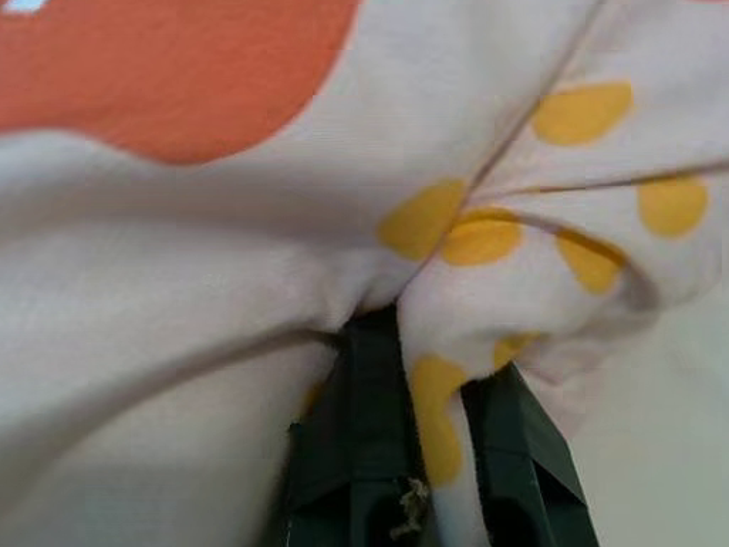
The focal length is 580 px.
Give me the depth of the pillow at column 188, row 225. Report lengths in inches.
2.6 in

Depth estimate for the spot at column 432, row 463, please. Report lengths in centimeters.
6.8 cm

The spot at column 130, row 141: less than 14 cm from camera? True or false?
true

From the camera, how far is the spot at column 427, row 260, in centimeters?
7.7 cm

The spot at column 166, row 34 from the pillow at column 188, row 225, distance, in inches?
0.9 in

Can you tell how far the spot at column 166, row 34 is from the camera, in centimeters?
6.4 cm

